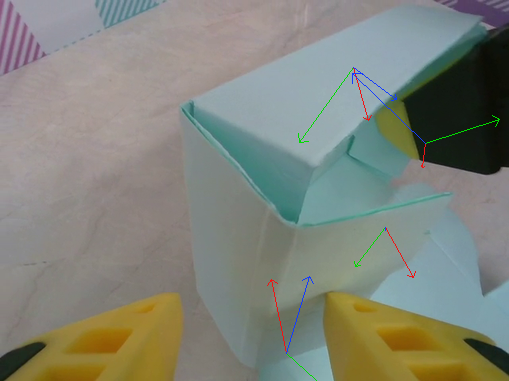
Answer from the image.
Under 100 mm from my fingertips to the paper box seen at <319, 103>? yes
